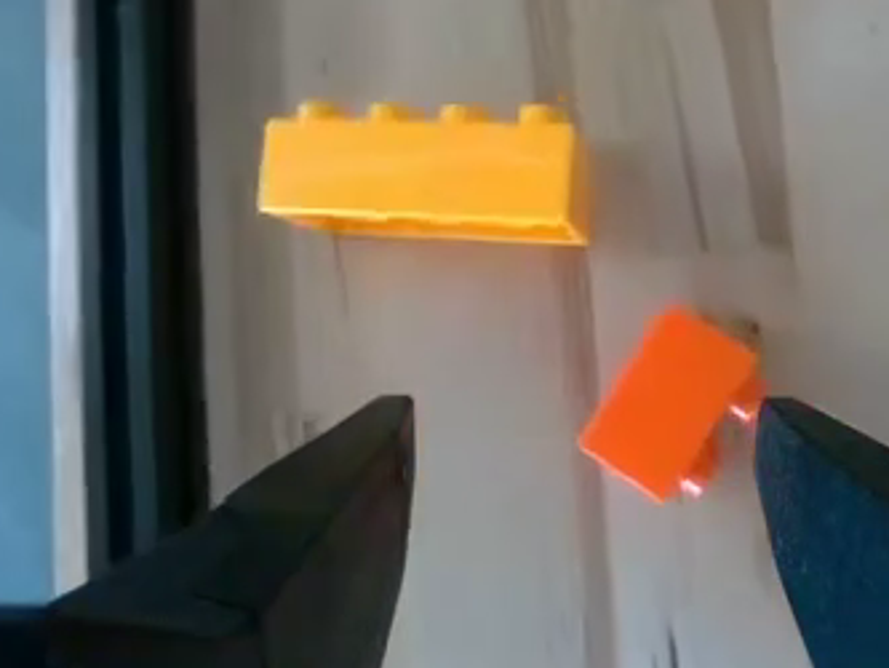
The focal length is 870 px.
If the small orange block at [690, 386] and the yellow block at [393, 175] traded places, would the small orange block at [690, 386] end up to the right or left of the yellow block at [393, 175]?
left
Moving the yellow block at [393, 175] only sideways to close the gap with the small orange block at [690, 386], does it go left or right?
right
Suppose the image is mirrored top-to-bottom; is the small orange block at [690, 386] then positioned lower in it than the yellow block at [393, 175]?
no
